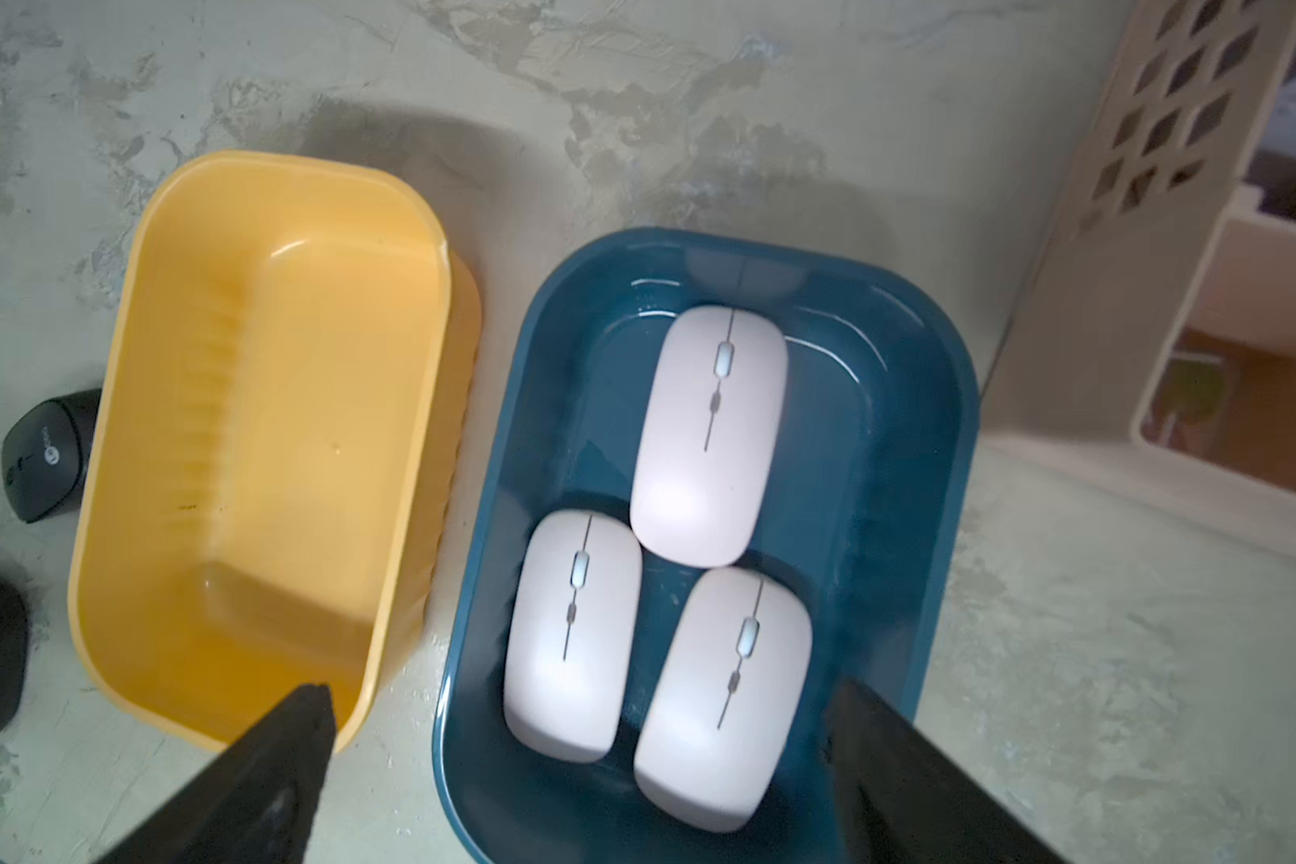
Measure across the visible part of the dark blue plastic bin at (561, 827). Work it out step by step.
Actual span: about 16.6 cm
Opposite edges: (474, 533), (934, 631)
Span in pixels = sqrt((934 - 474)^2 + (631 - 533)^2) = 470 px
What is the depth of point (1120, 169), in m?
0.200
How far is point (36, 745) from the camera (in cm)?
33.6
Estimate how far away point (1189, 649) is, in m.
0.222
